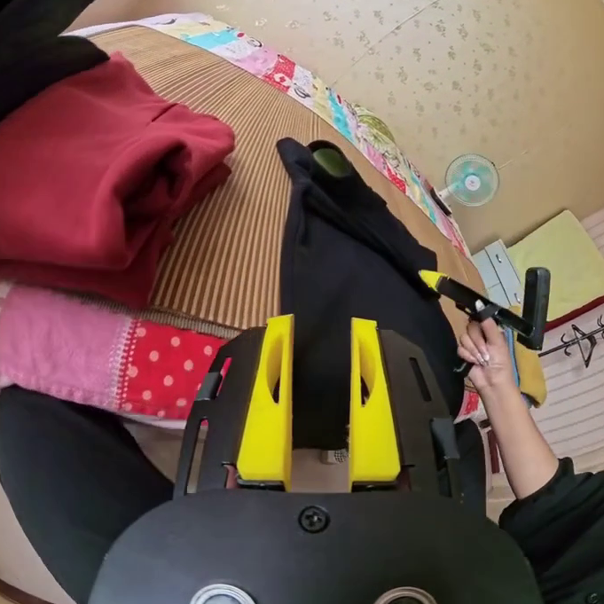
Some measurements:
Q1. So is the surface at (511,152) further from the camera than 91 centimetres, would you say? Yes or no?
A1. Yes

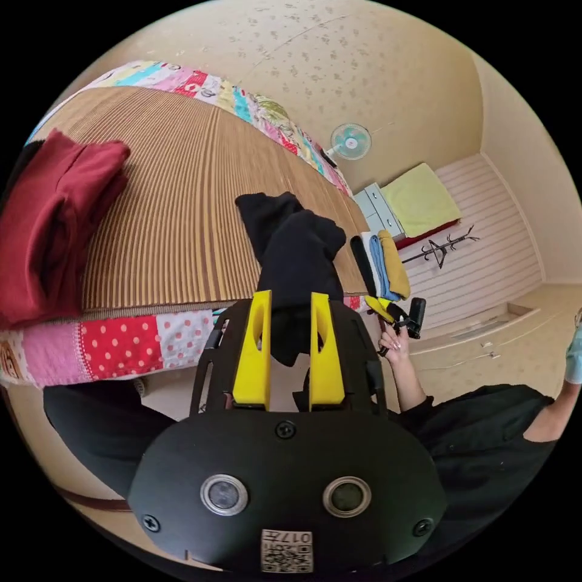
Q2. So is the surface at (388,273) further from the camera than 40 centimetres, would you say? Yes or no?
A2. Yes

